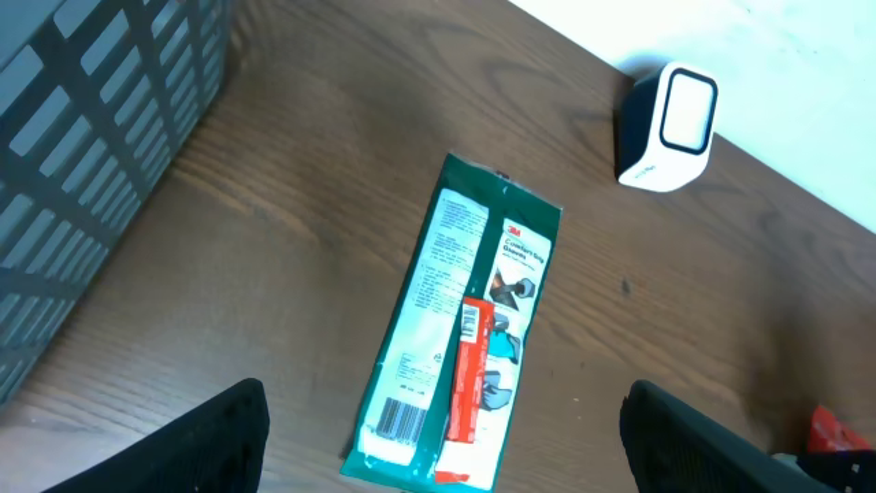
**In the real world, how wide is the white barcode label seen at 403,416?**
3.6 cm.

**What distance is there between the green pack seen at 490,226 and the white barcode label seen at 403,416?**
19.1 cm.

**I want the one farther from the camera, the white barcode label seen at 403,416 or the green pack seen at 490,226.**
The green pack.

